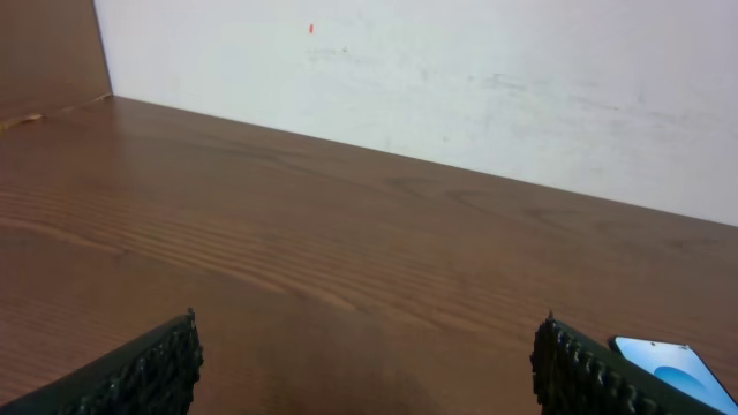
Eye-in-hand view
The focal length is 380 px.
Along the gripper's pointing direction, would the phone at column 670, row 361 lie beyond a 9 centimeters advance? yes
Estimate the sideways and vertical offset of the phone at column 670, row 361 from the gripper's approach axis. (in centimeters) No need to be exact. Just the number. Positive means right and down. 25, 18
